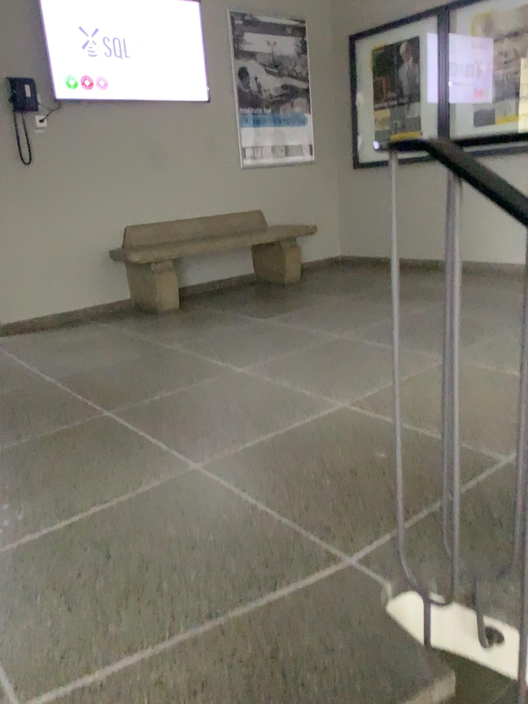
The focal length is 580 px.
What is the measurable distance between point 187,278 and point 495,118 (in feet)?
8.70

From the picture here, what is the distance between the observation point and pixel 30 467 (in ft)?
6.51

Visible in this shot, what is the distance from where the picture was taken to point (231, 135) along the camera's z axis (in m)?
4.90

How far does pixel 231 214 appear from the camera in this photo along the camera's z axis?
4938 mm

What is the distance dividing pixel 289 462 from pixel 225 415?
1.64 feet

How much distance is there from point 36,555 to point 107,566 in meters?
0.21

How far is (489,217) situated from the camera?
4.50 m

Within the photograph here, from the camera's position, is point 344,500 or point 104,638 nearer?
point 104,638

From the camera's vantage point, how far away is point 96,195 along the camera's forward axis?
4246mm

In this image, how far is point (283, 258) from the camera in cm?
480

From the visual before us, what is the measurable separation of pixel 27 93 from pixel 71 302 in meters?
1.40

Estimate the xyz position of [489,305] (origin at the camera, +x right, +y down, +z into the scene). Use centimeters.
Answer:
(141, -24, 364)

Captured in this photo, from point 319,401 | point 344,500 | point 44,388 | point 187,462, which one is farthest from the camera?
point 44,388

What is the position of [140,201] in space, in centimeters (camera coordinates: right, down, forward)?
(-94, -110, 447)

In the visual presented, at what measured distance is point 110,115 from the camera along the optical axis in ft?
13.8

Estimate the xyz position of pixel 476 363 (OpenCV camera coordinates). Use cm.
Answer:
(98, 9, 268)

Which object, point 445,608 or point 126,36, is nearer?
point 445,608

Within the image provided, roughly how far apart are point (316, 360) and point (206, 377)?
550 millimetres

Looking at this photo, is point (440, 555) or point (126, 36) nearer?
point (440, 555)

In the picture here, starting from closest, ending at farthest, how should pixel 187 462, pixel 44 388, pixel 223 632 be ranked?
pixel 223 632
pixel 187 462
pixel 44 388

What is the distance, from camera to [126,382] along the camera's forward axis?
9.23 ft

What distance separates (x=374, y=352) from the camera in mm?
2980

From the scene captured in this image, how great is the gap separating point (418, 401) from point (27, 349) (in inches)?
93.6
